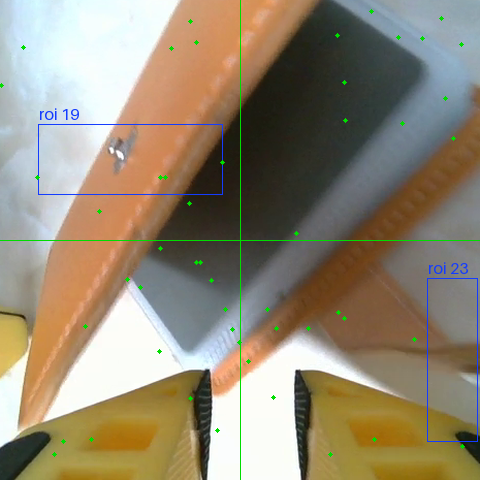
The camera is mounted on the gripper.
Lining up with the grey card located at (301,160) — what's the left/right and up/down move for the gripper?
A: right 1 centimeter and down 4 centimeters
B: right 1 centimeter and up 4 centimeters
B
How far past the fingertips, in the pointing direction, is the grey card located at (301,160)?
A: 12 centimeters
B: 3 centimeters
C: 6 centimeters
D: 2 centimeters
B
